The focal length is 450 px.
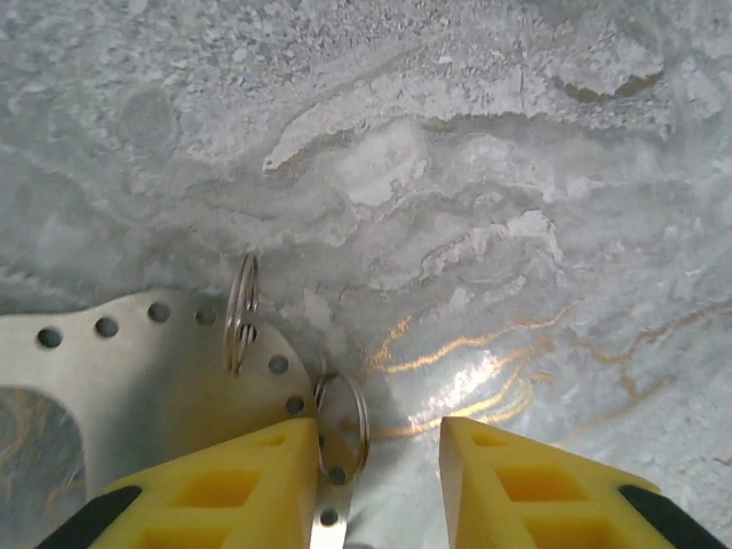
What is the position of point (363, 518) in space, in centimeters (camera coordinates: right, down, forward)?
(-0.2, 5.8, 10.7)

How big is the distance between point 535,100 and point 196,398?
110 mm

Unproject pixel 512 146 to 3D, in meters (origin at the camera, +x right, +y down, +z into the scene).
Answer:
(0.037, -0.033, 0.116)

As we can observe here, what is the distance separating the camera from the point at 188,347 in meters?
0.092

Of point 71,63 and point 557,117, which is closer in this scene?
point 71,63

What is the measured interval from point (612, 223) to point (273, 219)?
9.5 centimetres

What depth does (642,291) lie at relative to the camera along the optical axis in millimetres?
131

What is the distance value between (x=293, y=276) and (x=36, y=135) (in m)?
0.055

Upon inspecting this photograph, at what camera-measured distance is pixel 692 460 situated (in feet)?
0.460

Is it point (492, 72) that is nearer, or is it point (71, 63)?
point (71, 63)

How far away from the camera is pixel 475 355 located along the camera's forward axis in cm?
11.5

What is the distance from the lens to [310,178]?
10.0 cm

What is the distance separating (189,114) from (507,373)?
0.098m

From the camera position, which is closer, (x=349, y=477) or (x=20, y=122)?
(x=20, y=122)

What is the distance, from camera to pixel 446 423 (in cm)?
8.7

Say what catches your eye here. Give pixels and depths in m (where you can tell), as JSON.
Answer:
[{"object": "perforated metal plate", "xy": [149, 389], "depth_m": 0.090}, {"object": "keyring", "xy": [361, 413]}]

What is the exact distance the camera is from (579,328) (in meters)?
0.125

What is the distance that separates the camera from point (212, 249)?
0.309 feet
